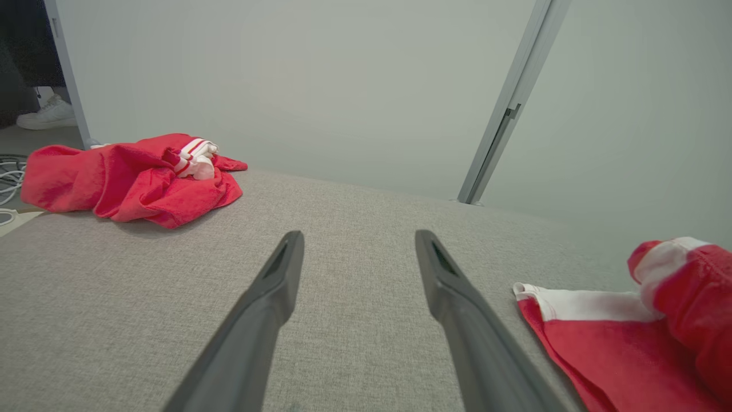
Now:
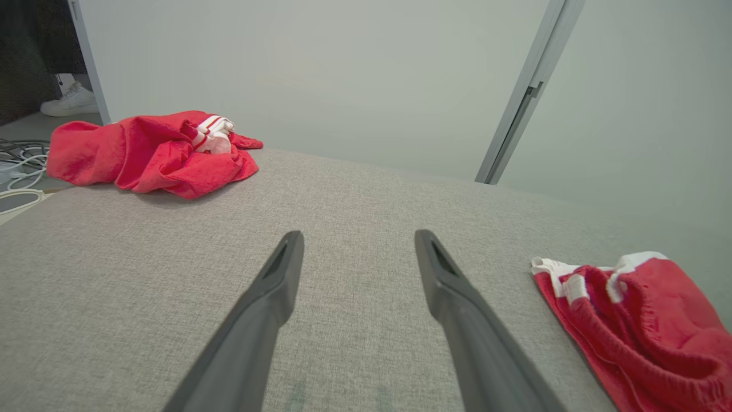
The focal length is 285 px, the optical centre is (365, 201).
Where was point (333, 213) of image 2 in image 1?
[317, 240]
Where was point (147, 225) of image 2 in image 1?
[126, 257]
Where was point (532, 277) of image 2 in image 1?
[513, 303]
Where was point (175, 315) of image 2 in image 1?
[154, 355]
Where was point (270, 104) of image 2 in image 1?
[255, 122]
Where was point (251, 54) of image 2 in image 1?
[236, 73]
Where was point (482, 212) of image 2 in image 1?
[464, 235]
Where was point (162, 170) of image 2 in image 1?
[142, 200]
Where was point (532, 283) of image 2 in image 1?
[513, 309]
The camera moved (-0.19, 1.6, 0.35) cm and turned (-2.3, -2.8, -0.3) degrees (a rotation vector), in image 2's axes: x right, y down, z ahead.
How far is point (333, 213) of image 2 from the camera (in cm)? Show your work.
Match in image 1: (317, 240)
Lens distortion: small
With the camera's turn undone = (317, 240) rotated by (2.3, 2.8, 0.3) degrees = (331, 228)
Shift in y = 228 − 213 = 15 px
Pixels from centre = 228 − 201 = 27 px
Depth = (focal length × move down − pixels from centre × move ahead) / shift = (285 × 1.6 − 27 × 0.35) / 15 = (456 − 9.45) / 15 = 446.55 / 15 = 29.8 cm
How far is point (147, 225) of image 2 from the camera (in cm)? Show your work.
Match in image 1: (126, 257)
Lens distortion: too large to triangulate
Depth ≈ 24.4 cm
